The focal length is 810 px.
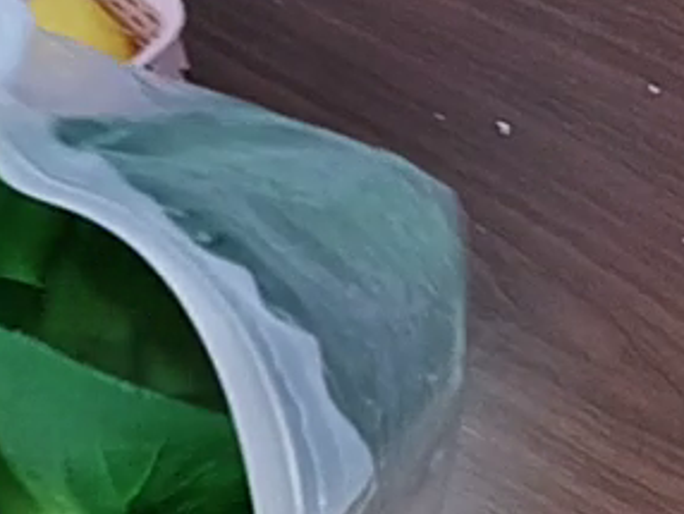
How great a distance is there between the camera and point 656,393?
34.7cm

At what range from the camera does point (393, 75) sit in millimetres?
398

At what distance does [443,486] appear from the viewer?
1.107 ft

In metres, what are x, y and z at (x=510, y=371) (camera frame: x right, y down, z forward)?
(0.075, 0.051, 0.352)

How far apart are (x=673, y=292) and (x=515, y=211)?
8.5 cm

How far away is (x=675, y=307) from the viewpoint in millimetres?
359

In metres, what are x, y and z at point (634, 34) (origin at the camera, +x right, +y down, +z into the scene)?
(0.159, -0.115, 0.404)

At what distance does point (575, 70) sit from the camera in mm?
398

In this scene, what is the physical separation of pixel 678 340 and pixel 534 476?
92mm

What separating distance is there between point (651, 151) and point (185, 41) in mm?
245

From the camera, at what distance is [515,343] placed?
35.6 centimetres

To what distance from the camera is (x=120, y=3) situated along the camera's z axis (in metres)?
0.346

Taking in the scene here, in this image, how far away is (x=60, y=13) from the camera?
0.343m

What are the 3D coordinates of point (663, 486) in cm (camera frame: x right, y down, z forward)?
(14.4, 10.2, 33.4)

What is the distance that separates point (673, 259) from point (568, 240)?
0.175ft

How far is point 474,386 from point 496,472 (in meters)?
0.039

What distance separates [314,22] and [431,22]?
0.201 feet

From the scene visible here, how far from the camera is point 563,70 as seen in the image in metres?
0.398
